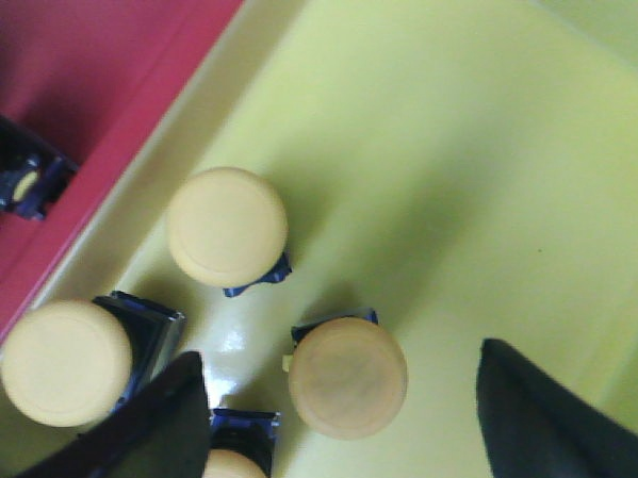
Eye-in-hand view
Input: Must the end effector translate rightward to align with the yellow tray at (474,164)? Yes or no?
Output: Yes.
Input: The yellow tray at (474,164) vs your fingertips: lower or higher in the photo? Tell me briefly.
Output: In the photo, the yellow tray at (474,164) appears higher than the fingertips.
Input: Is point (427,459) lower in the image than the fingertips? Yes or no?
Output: Yes.
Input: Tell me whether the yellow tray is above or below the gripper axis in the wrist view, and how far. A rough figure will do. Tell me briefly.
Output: About 18 mm up.
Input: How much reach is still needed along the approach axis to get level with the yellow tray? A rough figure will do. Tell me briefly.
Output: Around 152 mm forward.
